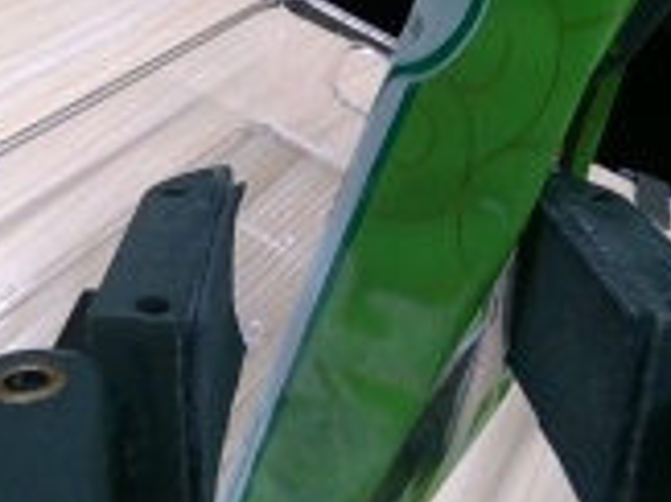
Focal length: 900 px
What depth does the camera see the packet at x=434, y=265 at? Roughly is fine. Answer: approximately 10 centimetres
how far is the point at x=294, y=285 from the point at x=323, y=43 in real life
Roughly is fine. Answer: approximately 21 centimetres
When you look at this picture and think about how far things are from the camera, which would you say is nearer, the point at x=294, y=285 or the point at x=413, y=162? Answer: the point at x=413, y=162
